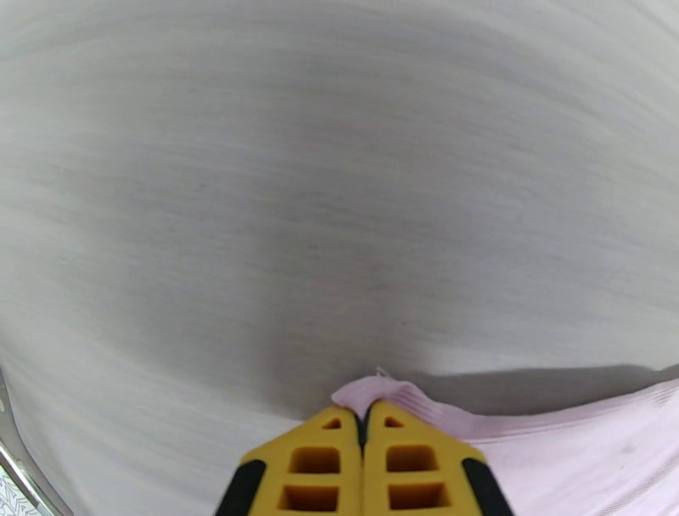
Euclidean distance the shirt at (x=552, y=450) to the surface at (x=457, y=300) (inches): 2.8
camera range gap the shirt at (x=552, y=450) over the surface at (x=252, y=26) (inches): 0.8
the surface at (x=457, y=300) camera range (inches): 3.3
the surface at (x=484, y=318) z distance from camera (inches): 3.4
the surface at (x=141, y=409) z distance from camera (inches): 3.6
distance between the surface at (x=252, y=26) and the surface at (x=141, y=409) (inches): 4.7
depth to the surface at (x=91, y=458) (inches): 4.0
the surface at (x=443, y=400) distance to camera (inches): 3.6
